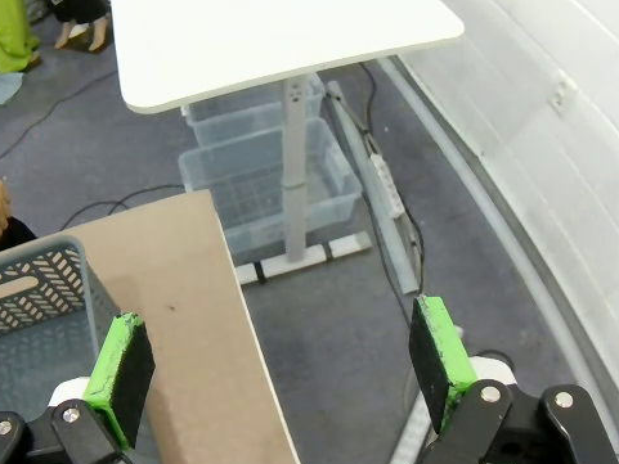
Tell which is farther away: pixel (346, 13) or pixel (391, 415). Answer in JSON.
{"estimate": "pixel (391, 415)"}
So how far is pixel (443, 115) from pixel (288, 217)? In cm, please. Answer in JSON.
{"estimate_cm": 88}
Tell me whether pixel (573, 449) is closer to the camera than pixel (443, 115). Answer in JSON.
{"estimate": true}
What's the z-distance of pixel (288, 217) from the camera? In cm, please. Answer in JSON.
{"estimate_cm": 126}
